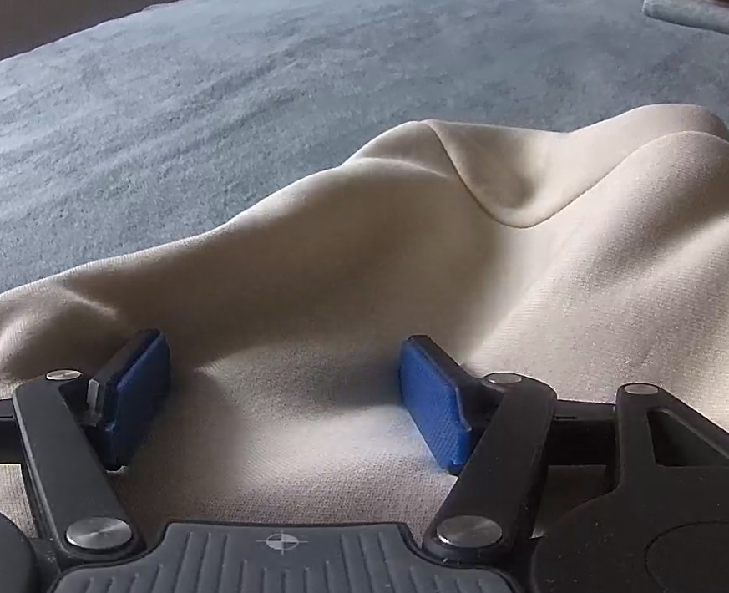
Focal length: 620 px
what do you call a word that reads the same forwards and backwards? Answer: it's called a palindrome, like 'level'.
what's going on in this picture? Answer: a black gripper with two blue-padded fingers is open over a rumpled beige cloth lying on a soft blue-grey surface.
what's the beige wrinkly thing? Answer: it's a piece of rumpled fabric, maybe a garment or a blanket.
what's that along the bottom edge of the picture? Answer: a robot-style gripper
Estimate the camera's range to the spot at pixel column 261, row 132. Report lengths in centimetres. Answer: 36.8
